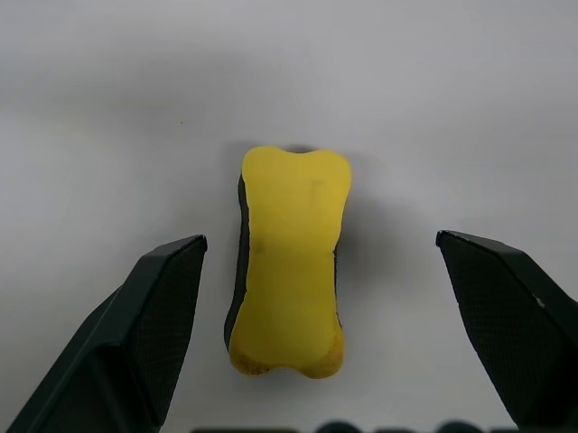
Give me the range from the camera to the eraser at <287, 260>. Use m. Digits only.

0.114

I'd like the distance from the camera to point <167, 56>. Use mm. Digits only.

144

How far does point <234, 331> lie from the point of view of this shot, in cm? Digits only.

10.8

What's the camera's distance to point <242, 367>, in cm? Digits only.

10.6

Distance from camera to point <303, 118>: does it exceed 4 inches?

Yes.

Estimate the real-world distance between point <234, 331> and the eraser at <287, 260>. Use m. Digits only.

0.027

